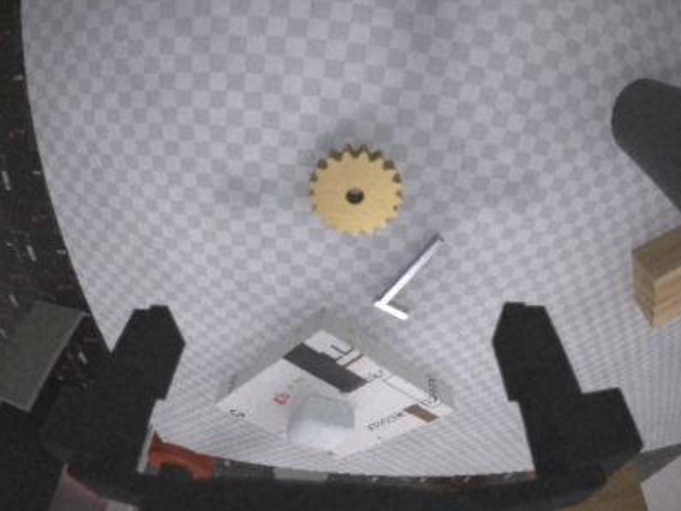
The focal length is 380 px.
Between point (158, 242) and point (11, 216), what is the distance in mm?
1720

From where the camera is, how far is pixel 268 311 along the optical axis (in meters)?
0.248

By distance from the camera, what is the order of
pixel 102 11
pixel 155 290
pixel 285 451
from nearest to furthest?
pixel 102 11, pixel 155 290, pixel 285 451

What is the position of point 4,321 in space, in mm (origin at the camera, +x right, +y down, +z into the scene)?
(-2158, 392, 1716)

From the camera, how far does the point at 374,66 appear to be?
0.154 metres

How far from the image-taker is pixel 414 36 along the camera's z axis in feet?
0.474

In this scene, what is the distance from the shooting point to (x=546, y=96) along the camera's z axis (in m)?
0.153

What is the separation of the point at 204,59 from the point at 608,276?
0.911ft

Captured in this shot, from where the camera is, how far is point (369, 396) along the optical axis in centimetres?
26.8

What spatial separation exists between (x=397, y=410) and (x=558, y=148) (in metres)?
0.222

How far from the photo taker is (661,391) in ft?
1.020

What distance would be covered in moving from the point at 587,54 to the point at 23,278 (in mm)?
2212

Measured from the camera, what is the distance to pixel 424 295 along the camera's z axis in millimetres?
233

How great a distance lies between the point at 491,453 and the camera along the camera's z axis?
380 mm

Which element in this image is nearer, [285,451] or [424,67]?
[424,67]

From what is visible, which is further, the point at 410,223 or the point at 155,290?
the point at 155,290

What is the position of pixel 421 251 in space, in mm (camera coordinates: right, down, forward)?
(45, -2, 208)

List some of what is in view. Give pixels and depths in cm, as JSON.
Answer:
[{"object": "hex key", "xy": [405, 276], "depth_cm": 21.6}, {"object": "box", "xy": [338, 376], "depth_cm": 25.3}, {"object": "gear", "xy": [355, 175], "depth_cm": 17.5}, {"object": "charger", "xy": [321, 422], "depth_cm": 25.0}, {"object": "block", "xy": [674, 275], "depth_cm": 17.1}]
